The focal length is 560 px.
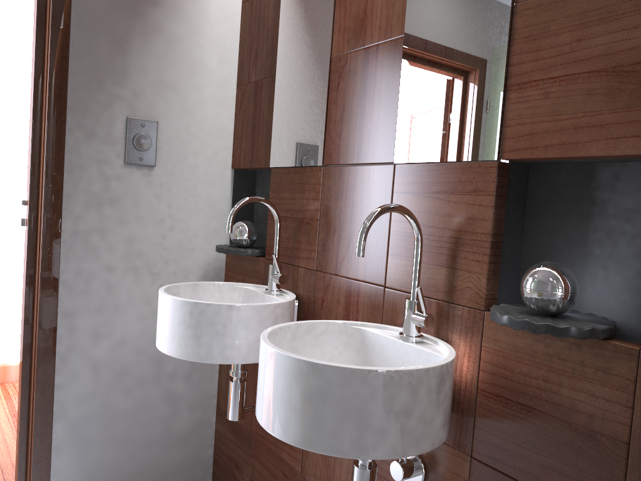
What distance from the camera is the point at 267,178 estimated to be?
2181mm

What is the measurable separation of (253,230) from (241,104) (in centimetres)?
50

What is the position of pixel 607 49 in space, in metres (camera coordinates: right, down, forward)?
(0.50, -0.34, 0.98)

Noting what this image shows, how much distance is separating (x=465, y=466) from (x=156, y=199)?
1384 millimetres

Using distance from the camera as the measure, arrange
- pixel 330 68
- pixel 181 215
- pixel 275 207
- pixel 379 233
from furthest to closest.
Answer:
pixel 181 215 → pixel 275 207 → pixel 330 68 → pixel 379 233

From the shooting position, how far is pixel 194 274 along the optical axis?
2139 millimetres

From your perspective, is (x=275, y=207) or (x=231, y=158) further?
(x=231, y=158)

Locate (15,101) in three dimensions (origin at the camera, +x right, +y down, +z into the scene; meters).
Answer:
(-1.71, -0.78, 3.12)

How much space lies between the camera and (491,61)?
117 cm

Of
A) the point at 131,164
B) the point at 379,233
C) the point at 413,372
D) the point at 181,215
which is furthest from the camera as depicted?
the point at 181,215

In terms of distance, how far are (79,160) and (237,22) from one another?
2.63ft

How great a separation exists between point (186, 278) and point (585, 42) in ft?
5.16

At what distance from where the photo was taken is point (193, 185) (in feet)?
6.89

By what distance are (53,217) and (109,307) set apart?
37 cm

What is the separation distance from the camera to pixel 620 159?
3.35 ft

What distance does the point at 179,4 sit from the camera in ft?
6.59

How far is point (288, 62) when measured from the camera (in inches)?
72.6

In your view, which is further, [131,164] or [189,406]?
[189,406]

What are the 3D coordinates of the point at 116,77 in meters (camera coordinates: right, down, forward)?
(-0.70, -0.56, 1.91)

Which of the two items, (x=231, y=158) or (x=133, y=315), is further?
(x=231, y=158)

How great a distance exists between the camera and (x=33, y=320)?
189cm

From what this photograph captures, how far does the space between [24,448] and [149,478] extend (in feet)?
1.51

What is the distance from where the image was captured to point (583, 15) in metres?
1.01
